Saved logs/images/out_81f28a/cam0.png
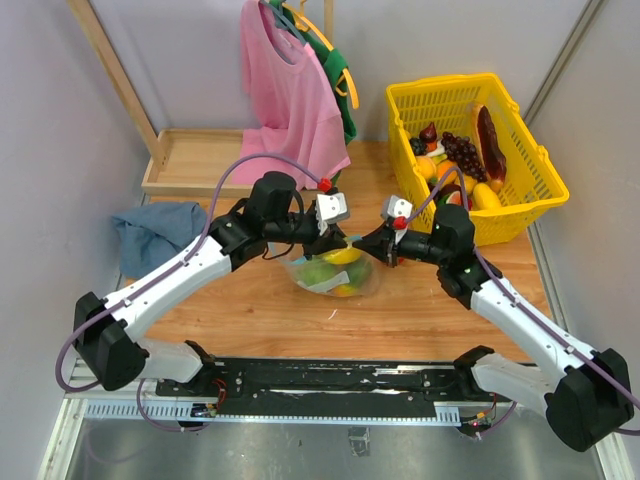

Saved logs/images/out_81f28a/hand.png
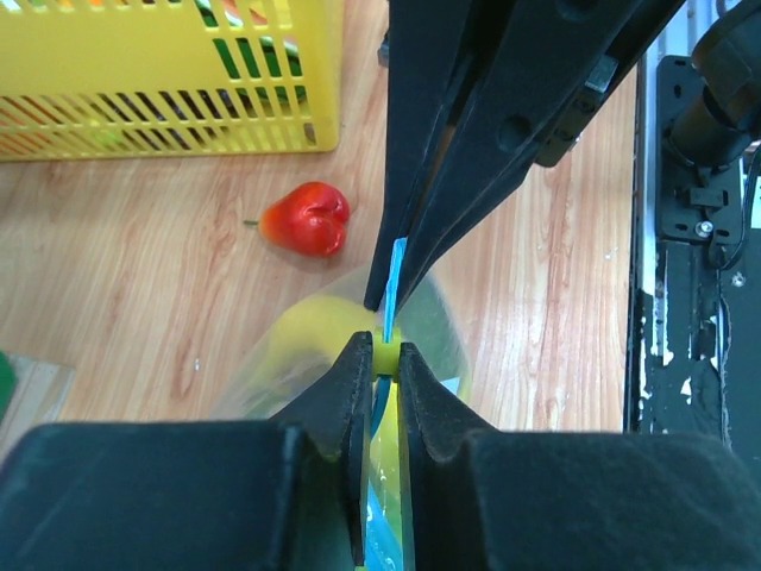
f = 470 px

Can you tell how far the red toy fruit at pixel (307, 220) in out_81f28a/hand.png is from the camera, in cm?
37 cm
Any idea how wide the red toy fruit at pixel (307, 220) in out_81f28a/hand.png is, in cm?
7 cm
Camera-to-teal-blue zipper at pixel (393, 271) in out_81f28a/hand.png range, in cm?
14 cm
